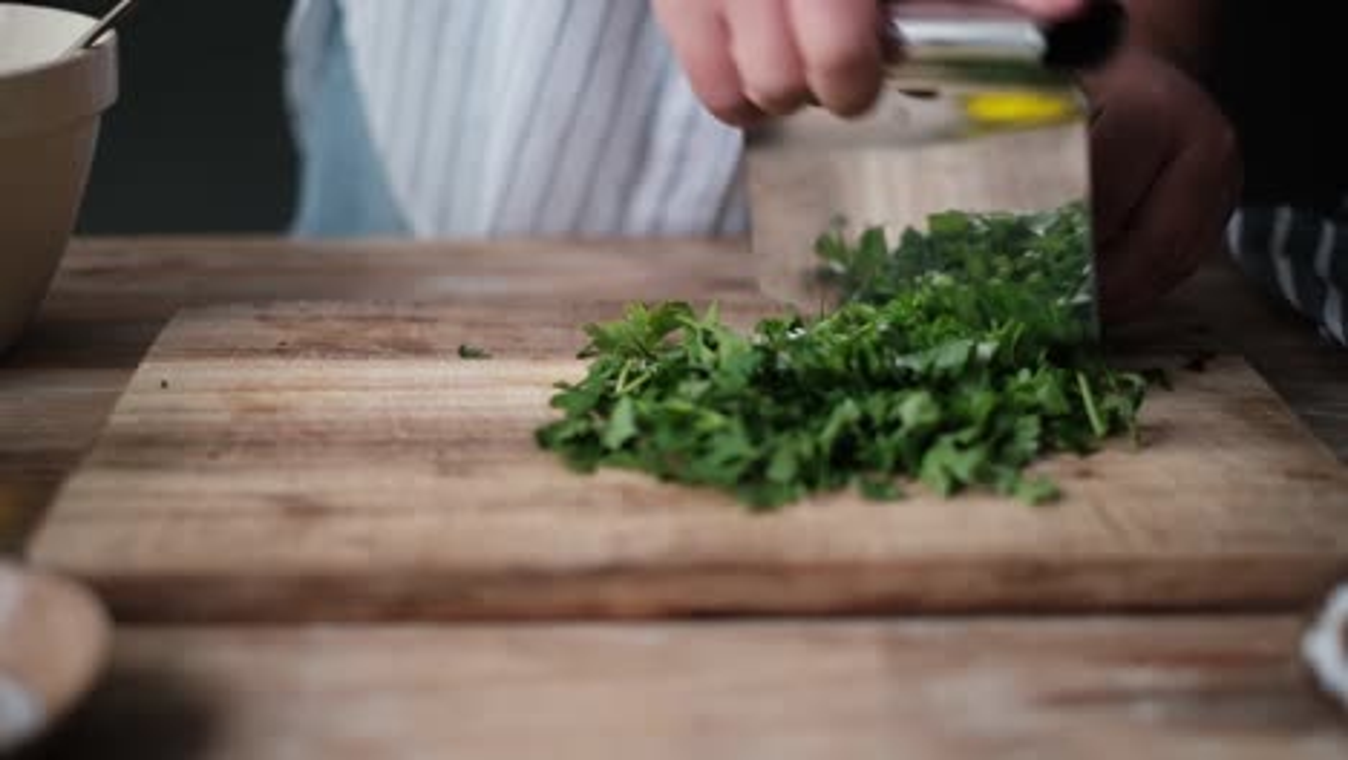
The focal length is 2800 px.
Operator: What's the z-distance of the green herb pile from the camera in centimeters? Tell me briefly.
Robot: From where the picture was taken, the green herb pile is about 85.4 cm away.
